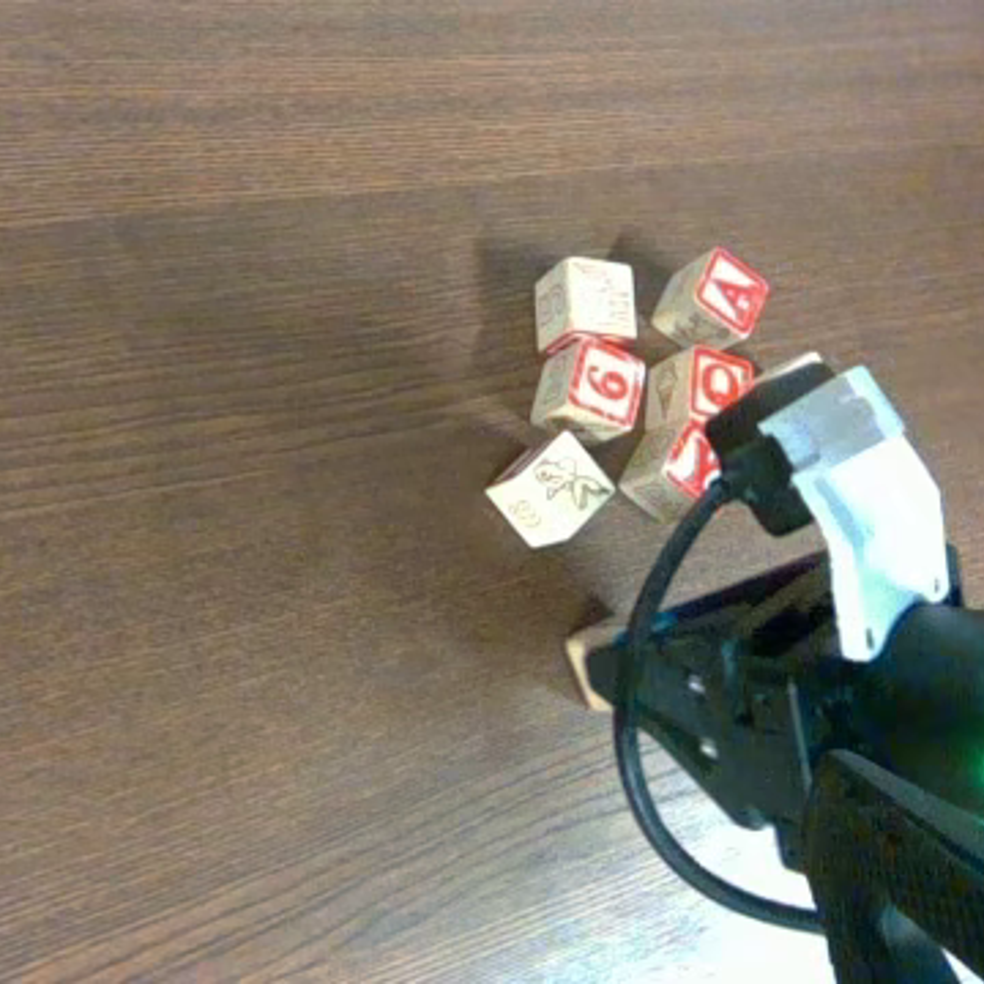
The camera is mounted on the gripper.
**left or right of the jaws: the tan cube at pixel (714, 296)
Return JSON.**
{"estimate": "right"}

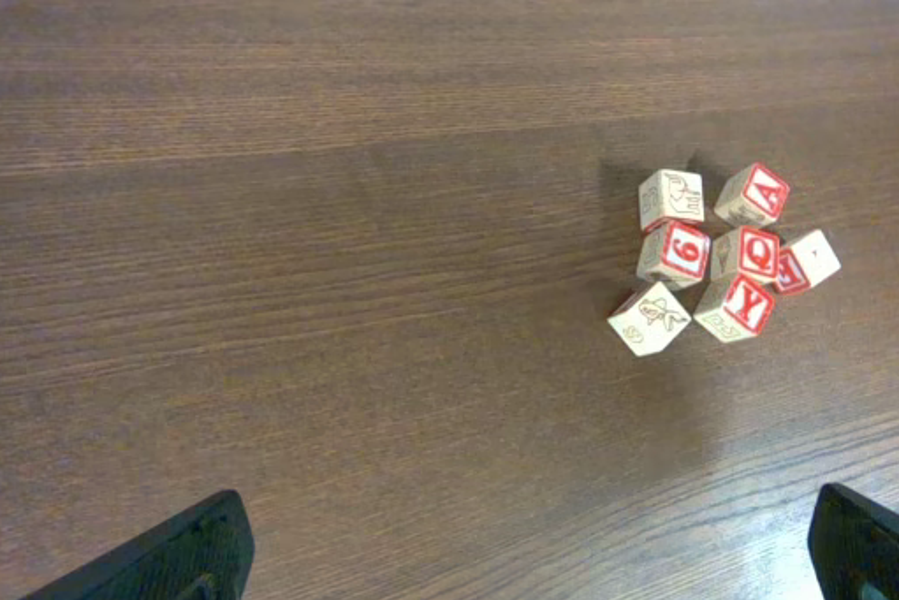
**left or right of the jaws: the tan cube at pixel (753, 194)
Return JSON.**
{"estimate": "right"}

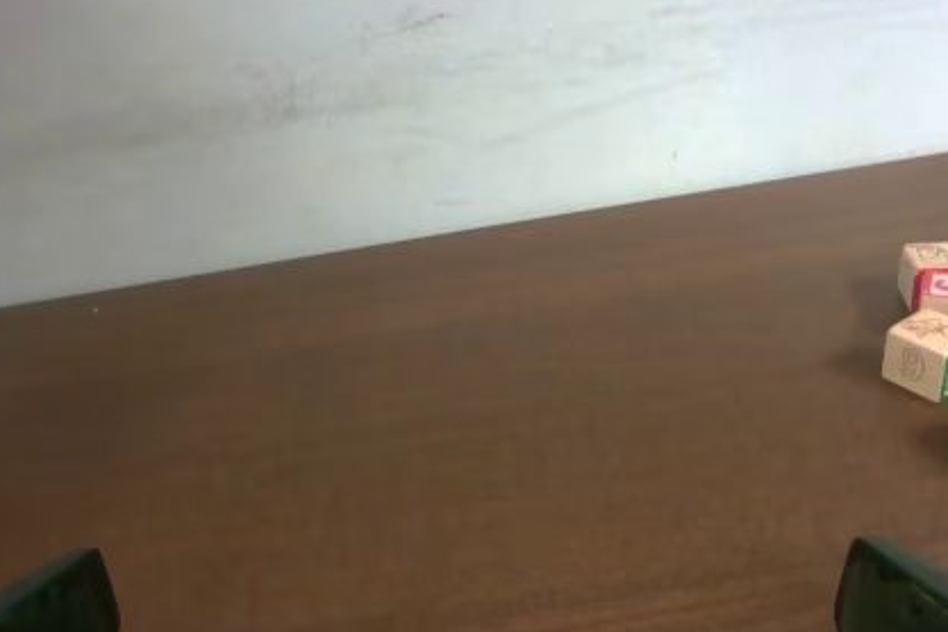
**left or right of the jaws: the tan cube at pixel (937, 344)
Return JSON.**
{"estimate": "right"}

